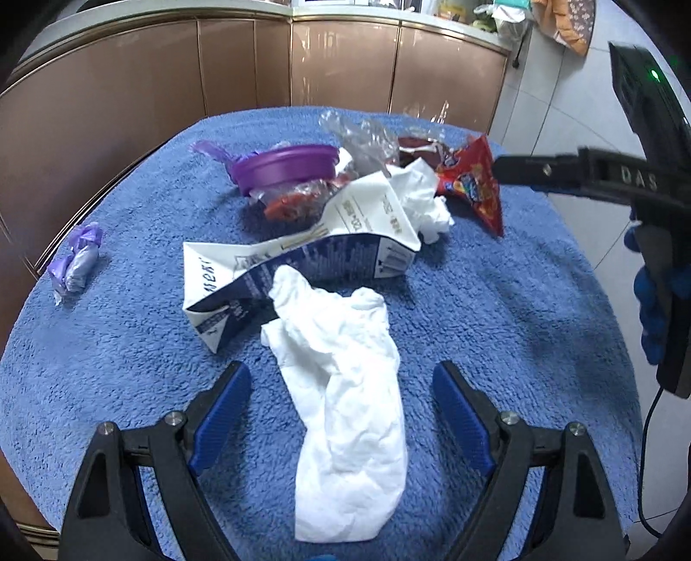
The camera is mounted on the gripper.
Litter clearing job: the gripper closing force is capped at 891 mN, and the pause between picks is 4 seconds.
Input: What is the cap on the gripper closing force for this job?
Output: The gripper closing force is capped at 891 mN.
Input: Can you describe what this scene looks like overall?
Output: A blue towel-like cloth covers a rounded surface with litter scattered on it, including crumpled tissues, a crushed carton, wrappers and a purple round item. A black gripper with blue pads reaches in from the bottom, and another black device is on the right. Shiny brown panels and pale tiles are visible behind.
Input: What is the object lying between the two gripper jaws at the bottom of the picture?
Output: It is a crumpled white tissue.
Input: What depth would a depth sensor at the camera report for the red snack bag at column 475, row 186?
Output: 185 mm
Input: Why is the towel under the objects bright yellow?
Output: It isn't yellow; it's blue.
